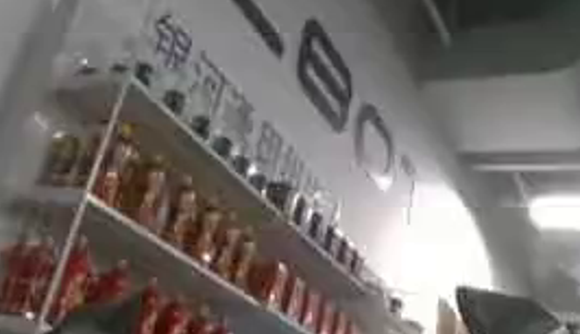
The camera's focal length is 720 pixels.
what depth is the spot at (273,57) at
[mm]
3366 millimeters
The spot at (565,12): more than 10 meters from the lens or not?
no
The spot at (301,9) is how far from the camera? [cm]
359.2 centimeters
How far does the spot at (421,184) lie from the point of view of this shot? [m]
5.205 meters
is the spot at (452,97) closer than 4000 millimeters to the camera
no
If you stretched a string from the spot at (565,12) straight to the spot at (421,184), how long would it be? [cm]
151.2 centimeters
